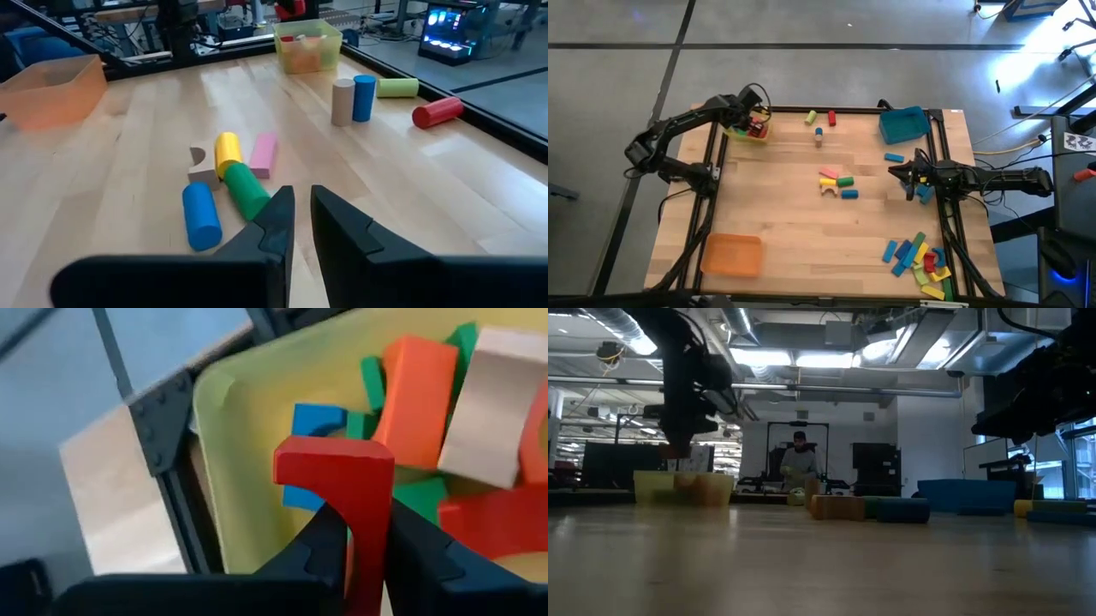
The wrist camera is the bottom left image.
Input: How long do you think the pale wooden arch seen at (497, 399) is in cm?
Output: 6.2 centimeters
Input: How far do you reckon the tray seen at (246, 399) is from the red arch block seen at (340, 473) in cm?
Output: 14.7 centimeters
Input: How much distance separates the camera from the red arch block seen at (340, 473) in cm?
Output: 8.4 centimeters
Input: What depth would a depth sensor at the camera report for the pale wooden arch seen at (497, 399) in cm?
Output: 14.0 centimeters
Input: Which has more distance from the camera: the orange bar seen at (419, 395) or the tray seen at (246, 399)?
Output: the tray
